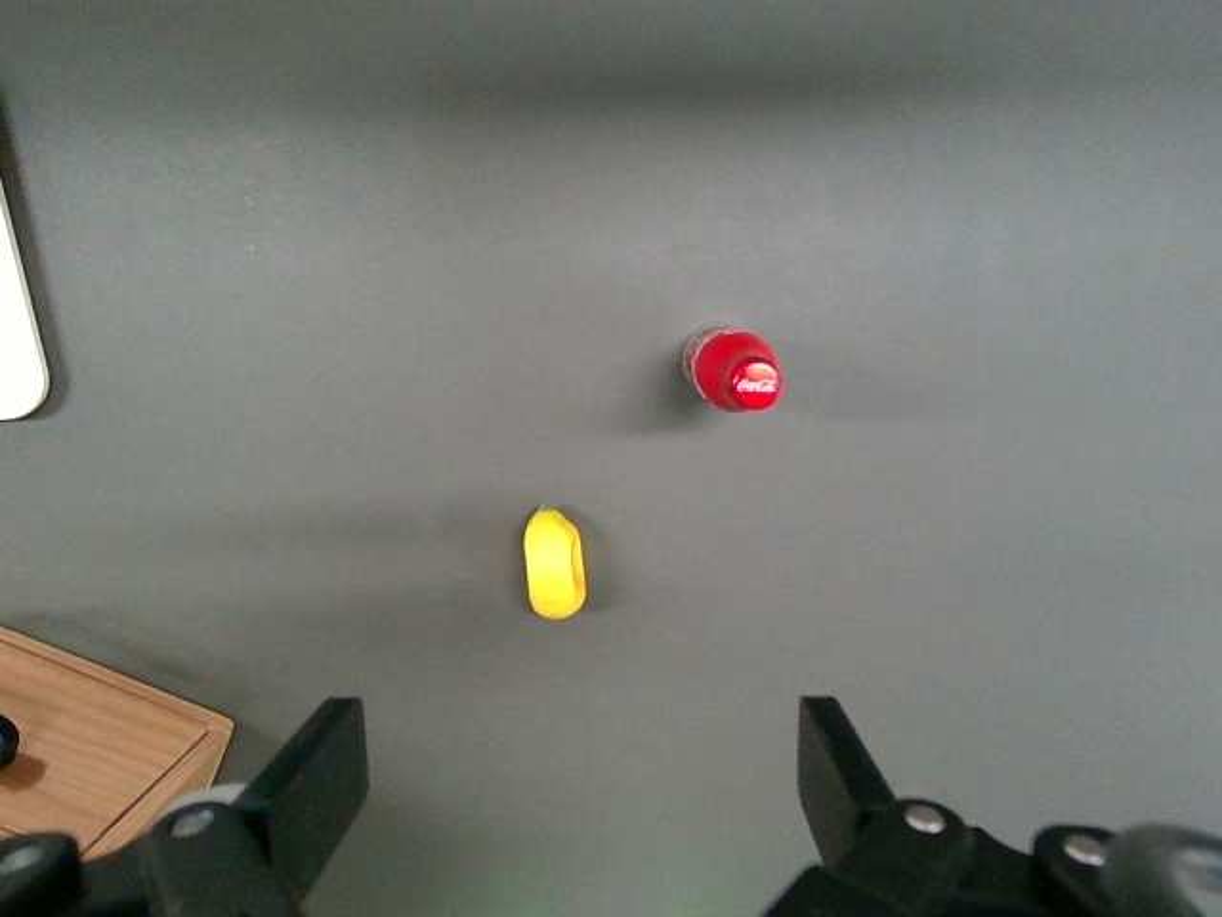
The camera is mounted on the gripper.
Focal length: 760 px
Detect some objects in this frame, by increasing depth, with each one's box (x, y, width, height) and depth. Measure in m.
- red coca-cola bottle: [684, 327, 99, 86]; 0.448 m
- yellow object: [523, 506, 63, 113]; 0.553 m

